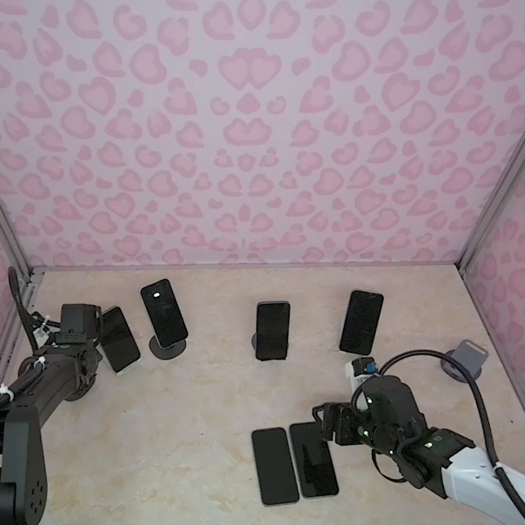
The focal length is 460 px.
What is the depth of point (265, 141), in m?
0.995
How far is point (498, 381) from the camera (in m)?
1.024
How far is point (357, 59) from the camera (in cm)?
87.8
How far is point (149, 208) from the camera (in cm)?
111.9
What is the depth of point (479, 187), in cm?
109.1
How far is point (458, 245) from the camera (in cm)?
123.2
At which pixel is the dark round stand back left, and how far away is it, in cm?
(169, 353), 104.4 cm
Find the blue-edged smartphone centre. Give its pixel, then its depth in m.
(273, 318), 0.976 m
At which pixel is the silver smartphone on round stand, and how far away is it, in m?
(159, 299), 0.974 m
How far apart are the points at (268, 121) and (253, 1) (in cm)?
22.2
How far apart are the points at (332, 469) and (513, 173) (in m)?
0.767
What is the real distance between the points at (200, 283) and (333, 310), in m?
0.345
